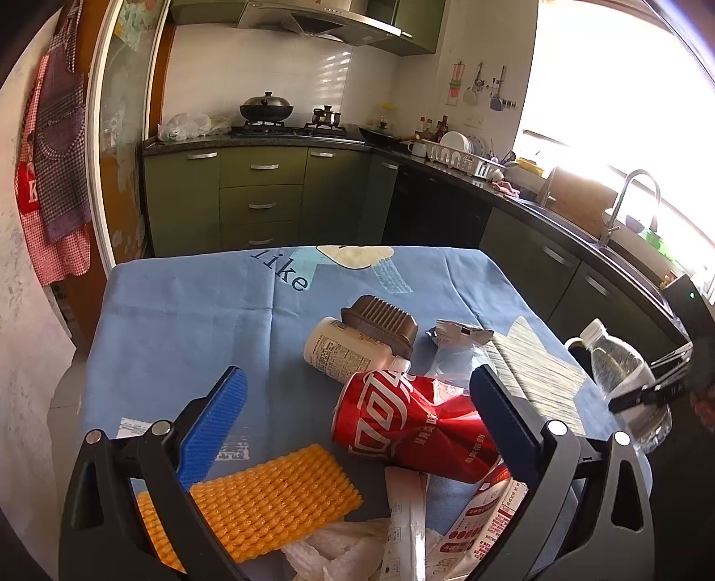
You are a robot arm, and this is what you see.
[request] Width of the brown ribbed tray greater than 5.2 centimetres? Return a boolean.
[reply] False
[request] How far is the silver wrapper from where the picture was taken? Roughly is fine. Don't use digits.
[reply] Twenty-five centimetres.
[request] Tell me: the blue cloth or the red-white carton, which is nearer the camera?
[reply] The red-white carton.
[request] What length does the brown ribbed tray have? Roughly is fine. Don't use digits.
[reply] Six centimetres.
[request] The white bottle and the wok: which one is nearer to the camera?
[reply] The white bottle.
